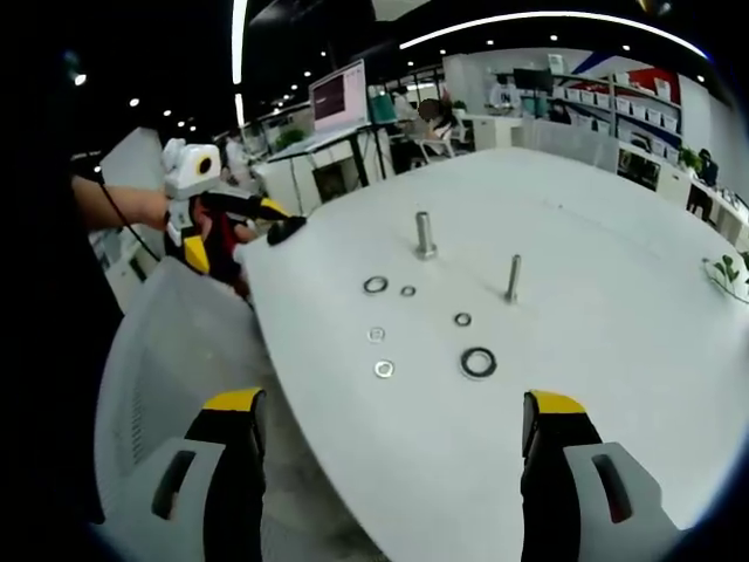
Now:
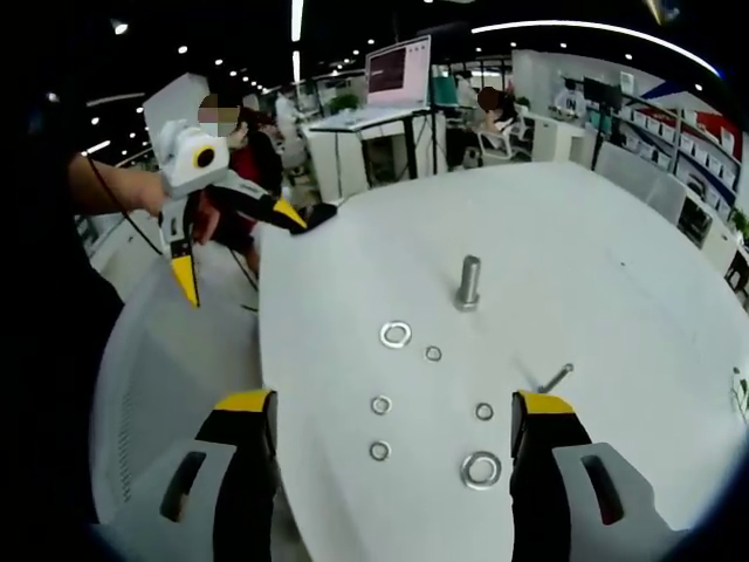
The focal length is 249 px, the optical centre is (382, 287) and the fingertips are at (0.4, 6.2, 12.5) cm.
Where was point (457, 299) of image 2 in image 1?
[418, 252]
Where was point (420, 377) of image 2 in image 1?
[402, 309]
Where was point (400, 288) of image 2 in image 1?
[371, 255]
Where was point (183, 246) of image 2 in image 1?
[192, 231]
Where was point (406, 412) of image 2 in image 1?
[398, 336]
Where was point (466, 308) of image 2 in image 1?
[428, 256]
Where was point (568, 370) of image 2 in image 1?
[518, 260]
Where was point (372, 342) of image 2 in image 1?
[357, 294]
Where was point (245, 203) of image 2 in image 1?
[235, 204]
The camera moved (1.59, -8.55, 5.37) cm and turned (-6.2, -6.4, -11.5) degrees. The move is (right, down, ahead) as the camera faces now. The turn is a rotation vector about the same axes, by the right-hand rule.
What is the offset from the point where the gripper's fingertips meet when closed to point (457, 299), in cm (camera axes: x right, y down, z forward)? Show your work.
Same point in image 1: (418, 252)
Lens distortion: small
Corrected for the turn = (418, 252) rotated by (6.2, 6.4, 11.5) degrees = (457, 234)
Parallax in y = 234 − 299 = -65 px
Pixels from centre = 234 − 287 = -53 px
Depth = (focal length × move down − pixels from centre × move ahead) / parallax = (249 × (-8.55) − (-53) × 5.37) / (-65) = (-2128.95 − (-284.61)) / (-65) = -1844.34 / (-65) = 28.4 cm
Right of the camera ≈ 8.7 cm
Down from the camera ≈ 1.3 cm
Offset = (right, down, depth) − fingertips = (8.7, 1.3, 28.4) − (0.4, 6.2, 12.5) = (8.3, -4.9, 15.9) cm
Would closing now pinch that exact spot? no
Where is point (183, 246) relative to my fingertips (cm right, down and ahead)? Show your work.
Same point in image 1: (192, 231)
Lens distortion: too large to triangulate
Depth by eye ≈ 17.9 cm
Right of the camera ≈ -19.0 cm
Down from the camera ≈ -3.9 cm
Offset = (right, down, depth) − fingertips = (-19.0, -3.9, 17.9) − (0.4, 6.2, 12.5) = (-19.4, -10.1, 5.4) cm
Would closing now pinch that exact spot? no
